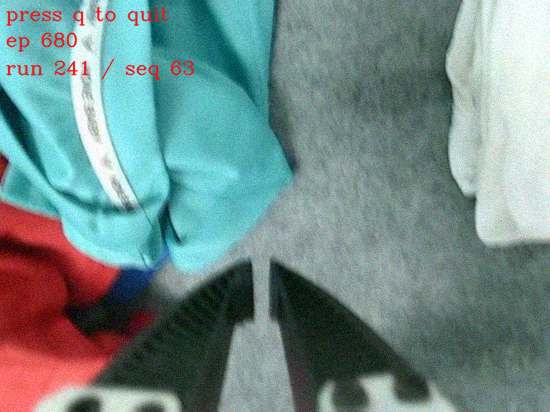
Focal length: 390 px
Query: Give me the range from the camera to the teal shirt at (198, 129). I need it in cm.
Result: 17.1
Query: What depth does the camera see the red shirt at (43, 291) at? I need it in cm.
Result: 19.6
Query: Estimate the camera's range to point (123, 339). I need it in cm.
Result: 23.0
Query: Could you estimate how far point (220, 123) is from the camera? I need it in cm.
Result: 17.8
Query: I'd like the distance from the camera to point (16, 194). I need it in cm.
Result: 16.7
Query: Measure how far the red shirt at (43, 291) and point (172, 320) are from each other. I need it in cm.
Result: 13.3
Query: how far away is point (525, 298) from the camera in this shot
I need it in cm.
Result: 23.8
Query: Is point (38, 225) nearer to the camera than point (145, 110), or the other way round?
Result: point (145, 110)
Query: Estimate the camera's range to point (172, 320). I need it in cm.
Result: 9.9
